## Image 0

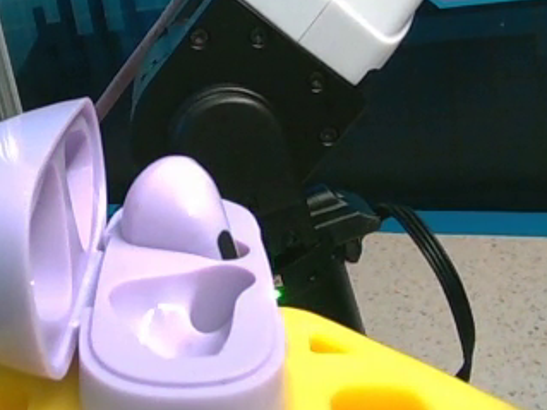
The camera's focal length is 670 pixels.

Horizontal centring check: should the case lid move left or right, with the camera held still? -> Right
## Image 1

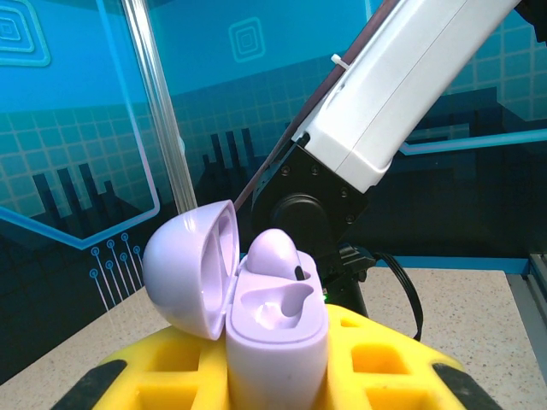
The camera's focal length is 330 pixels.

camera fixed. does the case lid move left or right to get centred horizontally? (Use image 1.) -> Right
